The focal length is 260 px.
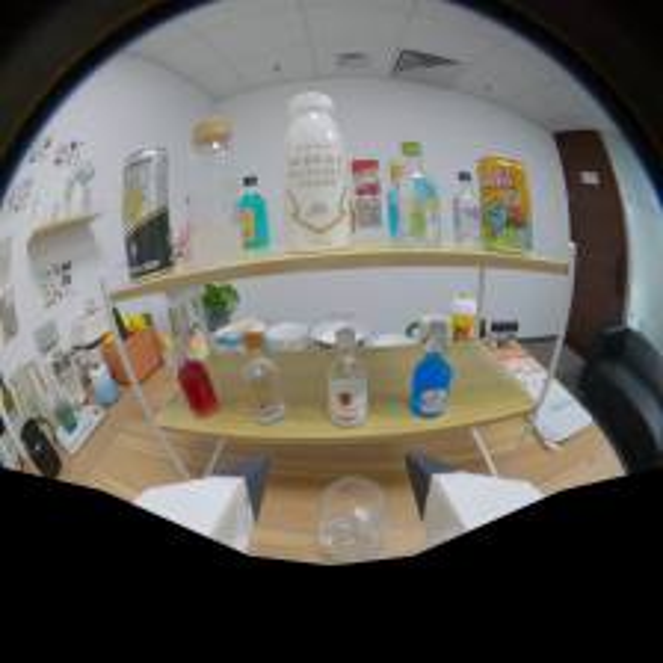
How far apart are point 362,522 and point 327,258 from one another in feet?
0.903

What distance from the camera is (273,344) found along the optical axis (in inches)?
25.16

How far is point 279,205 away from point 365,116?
3.440 ft

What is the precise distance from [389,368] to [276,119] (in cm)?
219.3

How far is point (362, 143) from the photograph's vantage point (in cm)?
159.5

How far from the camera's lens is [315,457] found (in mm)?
403

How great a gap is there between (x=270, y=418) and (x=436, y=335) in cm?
18.6

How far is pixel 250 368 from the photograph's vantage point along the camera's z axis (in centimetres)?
24.3

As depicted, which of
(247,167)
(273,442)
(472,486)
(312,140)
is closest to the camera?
(472,486)

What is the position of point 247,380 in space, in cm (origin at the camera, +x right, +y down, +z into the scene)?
(-8.3, 4.6, 24.3)

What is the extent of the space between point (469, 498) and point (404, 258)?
6.07 inches

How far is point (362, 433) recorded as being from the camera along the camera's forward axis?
24.2 centimetres

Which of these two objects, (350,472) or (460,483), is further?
(350,472)

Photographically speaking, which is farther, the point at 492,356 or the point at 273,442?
the point at 492,356

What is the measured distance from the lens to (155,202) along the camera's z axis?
7.19 inches

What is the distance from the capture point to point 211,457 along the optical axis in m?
0.396

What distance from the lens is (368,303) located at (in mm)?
2099

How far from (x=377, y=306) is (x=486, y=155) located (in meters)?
1.769

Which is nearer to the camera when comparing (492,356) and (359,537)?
(359,537)

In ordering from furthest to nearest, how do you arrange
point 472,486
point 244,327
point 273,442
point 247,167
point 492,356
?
point 247,167, point 244,327, point 492,356, point 273,442, point 472,486

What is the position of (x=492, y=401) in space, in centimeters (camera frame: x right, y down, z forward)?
(19.2, 8.1, 25.7)

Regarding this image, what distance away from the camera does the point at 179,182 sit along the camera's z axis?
1.251m

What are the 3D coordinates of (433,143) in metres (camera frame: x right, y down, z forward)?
(0.830, -1.549, 1.547)
